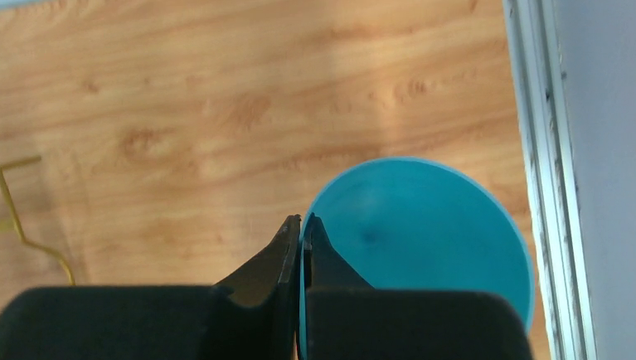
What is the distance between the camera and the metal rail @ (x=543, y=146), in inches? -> 14.2 in.
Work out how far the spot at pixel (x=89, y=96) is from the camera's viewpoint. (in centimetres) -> 34.7 cm.
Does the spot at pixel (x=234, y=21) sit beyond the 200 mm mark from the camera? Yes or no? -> Yes.
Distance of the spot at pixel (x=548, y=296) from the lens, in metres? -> 0.359 m.
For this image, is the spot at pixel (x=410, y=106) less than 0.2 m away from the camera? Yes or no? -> No.
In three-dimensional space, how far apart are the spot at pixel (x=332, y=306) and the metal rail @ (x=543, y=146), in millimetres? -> 404 mm.
